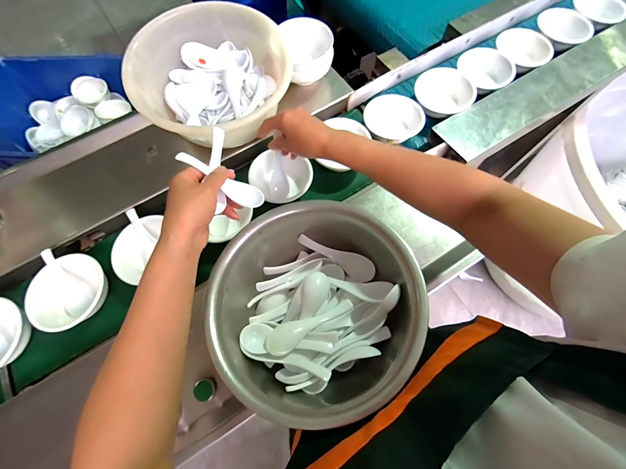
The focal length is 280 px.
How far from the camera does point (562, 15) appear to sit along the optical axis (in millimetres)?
611

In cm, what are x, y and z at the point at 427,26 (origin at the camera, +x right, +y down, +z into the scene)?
(28.0, -51.0, 68.2)

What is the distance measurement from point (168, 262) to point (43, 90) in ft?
4.165

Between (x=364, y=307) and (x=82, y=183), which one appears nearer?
(x=364, y=307)

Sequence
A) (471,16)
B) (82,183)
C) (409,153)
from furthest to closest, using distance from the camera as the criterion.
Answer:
1. (471,16)
2. (82,183)
3. (409,153)

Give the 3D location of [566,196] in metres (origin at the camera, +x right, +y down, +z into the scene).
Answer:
(0.654, -0.099, 0.721)

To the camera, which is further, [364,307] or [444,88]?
[444,88]

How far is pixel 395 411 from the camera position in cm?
23.1

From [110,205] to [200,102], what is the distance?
0.315 meters

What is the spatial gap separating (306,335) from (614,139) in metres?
1.439

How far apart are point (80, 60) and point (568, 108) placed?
4.961 ft

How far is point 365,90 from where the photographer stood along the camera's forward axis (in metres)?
0.569

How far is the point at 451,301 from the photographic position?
1308 mm

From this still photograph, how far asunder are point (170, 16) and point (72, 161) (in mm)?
327

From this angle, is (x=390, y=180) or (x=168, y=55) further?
(x=168, y=55)

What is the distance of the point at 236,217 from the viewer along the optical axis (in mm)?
361

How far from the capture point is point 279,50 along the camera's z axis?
1.555 ft

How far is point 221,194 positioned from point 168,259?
119 mm

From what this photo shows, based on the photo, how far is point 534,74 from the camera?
0.565m

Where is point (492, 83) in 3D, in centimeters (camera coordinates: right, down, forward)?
(37.3, -31.4, 57.8)

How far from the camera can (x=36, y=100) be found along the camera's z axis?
1.037 meters

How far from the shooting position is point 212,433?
0.415m

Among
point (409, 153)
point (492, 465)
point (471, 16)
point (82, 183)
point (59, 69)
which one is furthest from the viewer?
point (59, 69)
